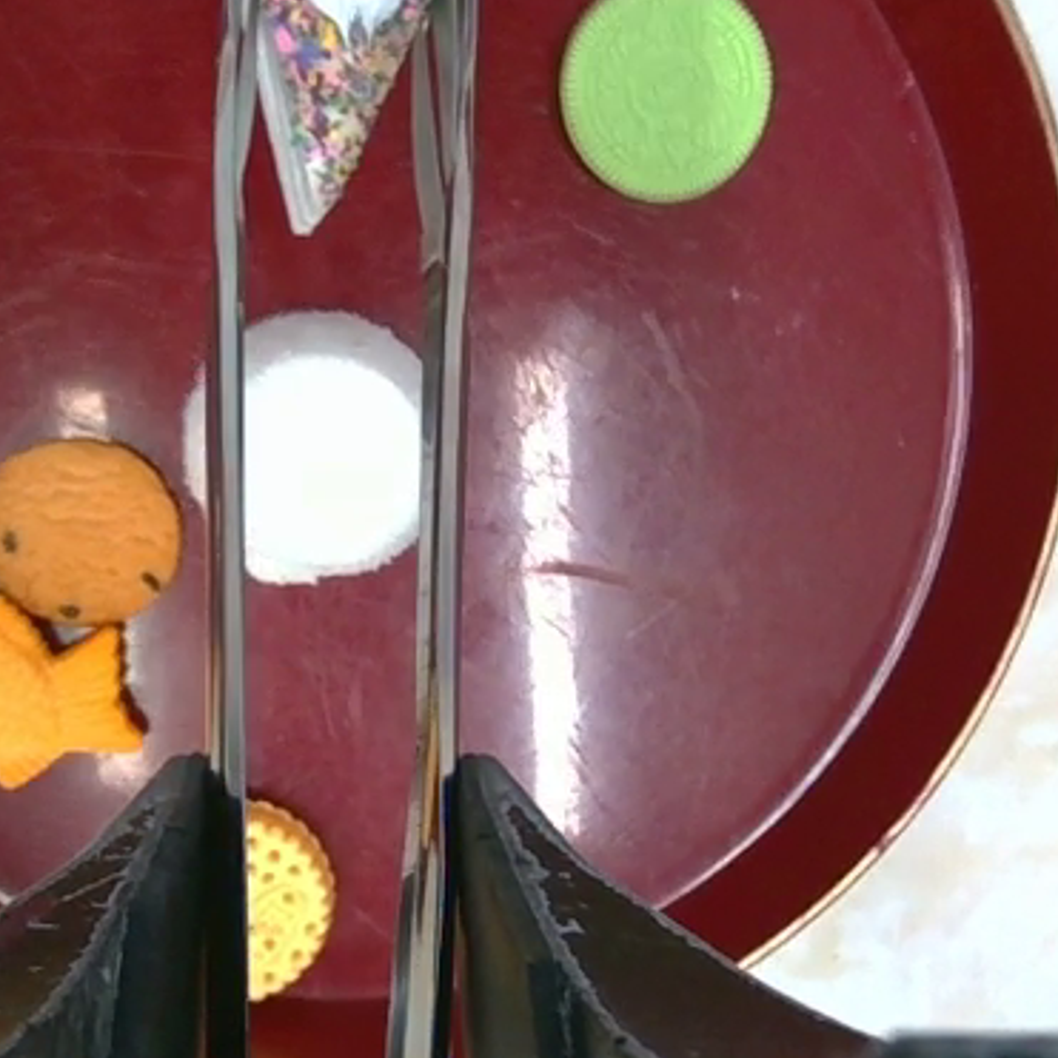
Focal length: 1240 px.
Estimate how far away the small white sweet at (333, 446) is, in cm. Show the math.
Real size ~ 5.4 cm
Endpoints: (333, 312), (333, 577)
Size in the image = 577 - 312 = 265 px
Depth = focal length * real size / size in the image = 1240 * 5.4 / 265 = 25.3 cm
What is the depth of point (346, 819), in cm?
28.8
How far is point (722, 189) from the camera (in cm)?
26.8
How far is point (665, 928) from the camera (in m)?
0.095
